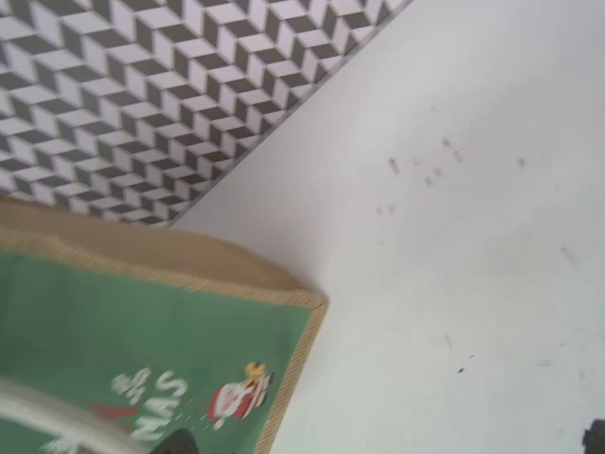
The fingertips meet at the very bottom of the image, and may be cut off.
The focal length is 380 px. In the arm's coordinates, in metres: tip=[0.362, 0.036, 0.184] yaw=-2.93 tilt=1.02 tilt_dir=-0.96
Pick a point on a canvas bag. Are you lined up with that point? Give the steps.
Canvas bag: pixel (151, 326)
Spot straight below the gripper: (528, 435)
Offset right in the image ~ -0.192 m
Offset up in the image ~ 0.055 m
Image right, in the arm's axes = (cos(yaw), sin(yaw)) = (cos(-2.93), sin(-2.93)) = (-0.978, -0.210)
Image up, in the arm's axes = (-sin(yaw), cos(yaw)) = (0.210, -0.978)
Move = offset right * image right + offset up * image up = -0.192 * (-0.978, -0.210) + 0.055 * (0.210, -0.978) = (0.199, -0.013) m
Target = tip + move = (0.362, 0.036) + (0.199, -0.013) = (0.561, 0.023) m
Distance to move = sqrt(0.199**2 + (-0.013)**2) = 0.199 m
Lined up (within 0.02 m)? 0.199 >= 0.02, so no
